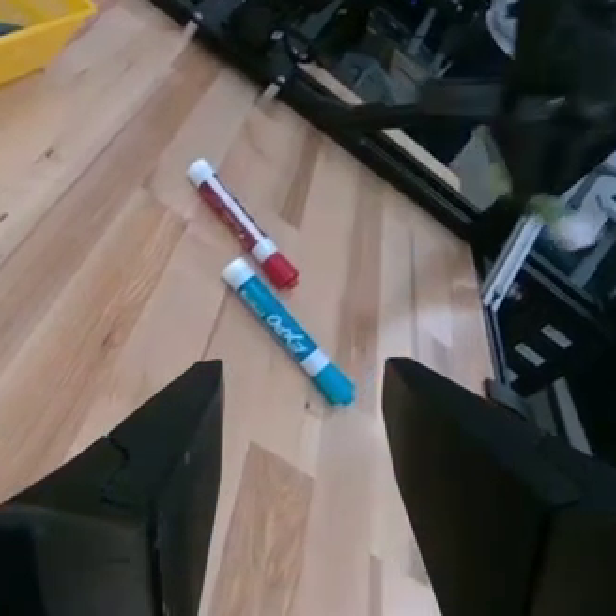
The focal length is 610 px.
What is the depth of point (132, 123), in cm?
47.9
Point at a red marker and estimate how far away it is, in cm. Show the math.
Location: (280, 271)
Endpoints: (192, 164), (292, 286)
Apparent size = √((292 - 192)² + (286 - 164)²) = 158 px
Actual size ≈ 12.1 cm
Distance = focal length × actual size / apparent size = 610 × 12.1 / 158 = 46.7 cm
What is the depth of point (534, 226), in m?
0.682
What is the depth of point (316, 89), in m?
0.706
